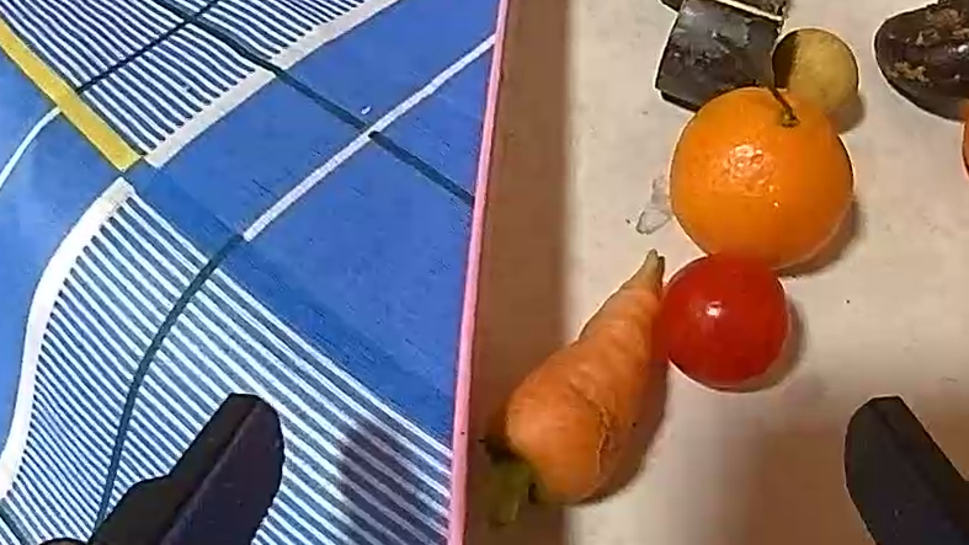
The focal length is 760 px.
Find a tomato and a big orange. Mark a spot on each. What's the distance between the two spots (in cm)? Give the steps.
Tomato: pixel (722, 320), depth ≈ 13.6 cm
Big orange: pixel (762, 176), depth ≈ 15.1 cm
Gap in the image plane ≈ 2.9 cm
Depth gap = 15.1 - 13.6 = 1.5 cm
Total distance = √(gap in the image plane² + depth gap²) = √(2.9² + 1.5²) = 3.3 cm
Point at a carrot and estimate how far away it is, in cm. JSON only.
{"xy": [564, 432], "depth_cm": 11.6}
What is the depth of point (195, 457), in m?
0.088
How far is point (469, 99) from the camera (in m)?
0.198
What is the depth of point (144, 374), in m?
0.144
